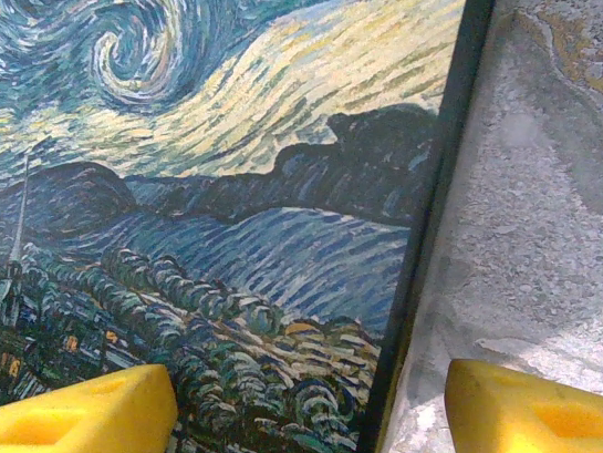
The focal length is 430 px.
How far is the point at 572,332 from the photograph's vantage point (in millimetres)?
137

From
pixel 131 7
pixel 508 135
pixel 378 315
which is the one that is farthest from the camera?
pixel 508 135

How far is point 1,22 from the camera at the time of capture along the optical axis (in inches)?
4.77

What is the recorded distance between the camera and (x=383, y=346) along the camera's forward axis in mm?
77

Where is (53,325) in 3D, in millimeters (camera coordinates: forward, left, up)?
(112, 64, -26)

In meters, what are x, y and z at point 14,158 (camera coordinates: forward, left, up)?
(0.118, 0.079, 0.019)

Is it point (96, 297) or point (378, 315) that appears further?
point (96, 297)

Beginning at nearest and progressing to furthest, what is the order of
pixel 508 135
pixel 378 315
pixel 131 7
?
pixel 378 315 < pixel 131 7 < pixel 508 135

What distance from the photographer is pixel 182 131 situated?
0.314 ft

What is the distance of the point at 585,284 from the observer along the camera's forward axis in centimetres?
13.6

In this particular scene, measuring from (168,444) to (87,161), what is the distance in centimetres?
7.0

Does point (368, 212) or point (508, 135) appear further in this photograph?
point (508, 135)

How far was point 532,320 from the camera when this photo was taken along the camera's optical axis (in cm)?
14.2

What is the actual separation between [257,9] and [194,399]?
8.3cm

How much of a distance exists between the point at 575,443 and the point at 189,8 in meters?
0.107

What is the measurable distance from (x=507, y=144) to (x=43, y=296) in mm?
150

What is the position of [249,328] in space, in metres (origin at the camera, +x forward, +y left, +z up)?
(0.088, 0.011, -0.021)

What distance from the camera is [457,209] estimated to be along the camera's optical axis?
15.3 centimetres

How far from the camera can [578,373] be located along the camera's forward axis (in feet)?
0.445

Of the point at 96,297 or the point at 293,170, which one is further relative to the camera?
the point at 96,297

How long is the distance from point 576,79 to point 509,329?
0.281ft

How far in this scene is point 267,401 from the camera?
0.283 ft
